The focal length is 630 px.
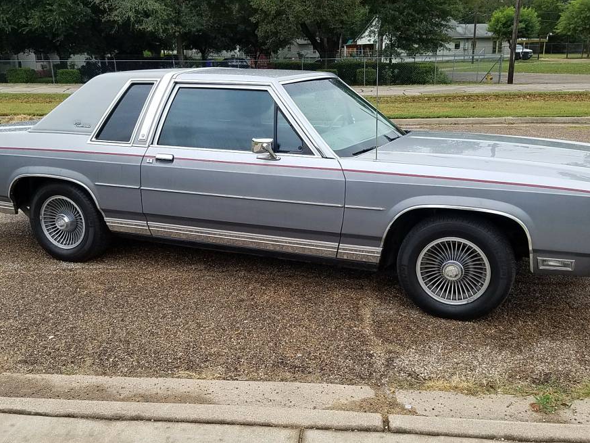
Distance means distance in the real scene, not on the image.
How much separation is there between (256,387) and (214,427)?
430 mm

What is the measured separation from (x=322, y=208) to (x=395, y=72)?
2610cm

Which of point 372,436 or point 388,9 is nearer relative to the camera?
point 372,436

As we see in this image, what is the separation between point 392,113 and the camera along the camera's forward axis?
1645cm

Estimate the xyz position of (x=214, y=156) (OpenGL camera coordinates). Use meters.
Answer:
(-0.60, 0.48, -4.70)

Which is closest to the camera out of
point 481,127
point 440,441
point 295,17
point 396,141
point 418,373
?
point 440,441

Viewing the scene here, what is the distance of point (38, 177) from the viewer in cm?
540

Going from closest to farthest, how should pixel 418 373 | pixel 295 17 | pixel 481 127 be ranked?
pixel 418 373
pixel 481 127
pixel 295 17

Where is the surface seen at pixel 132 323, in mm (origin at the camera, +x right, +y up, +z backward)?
(-1108, -697, -4328)

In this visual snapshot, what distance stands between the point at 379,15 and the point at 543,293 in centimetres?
3063

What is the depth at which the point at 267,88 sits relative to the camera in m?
4.70

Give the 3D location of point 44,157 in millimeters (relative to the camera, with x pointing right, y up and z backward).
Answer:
(-2059, 523, -5220)

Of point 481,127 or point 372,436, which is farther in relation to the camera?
point 481,127

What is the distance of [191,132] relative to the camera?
4876 millimetres

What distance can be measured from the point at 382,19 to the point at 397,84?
574 centimetres

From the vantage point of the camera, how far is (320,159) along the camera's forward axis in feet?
14.4

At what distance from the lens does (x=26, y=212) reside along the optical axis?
18.7 feet

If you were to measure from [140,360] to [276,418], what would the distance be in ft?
3.58

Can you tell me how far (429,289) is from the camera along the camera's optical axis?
4323 mm

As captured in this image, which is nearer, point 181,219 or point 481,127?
point 181,219

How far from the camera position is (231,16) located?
117ft

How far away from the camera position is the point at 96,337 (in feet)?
13.5

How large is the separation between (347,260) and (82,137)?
2.42m
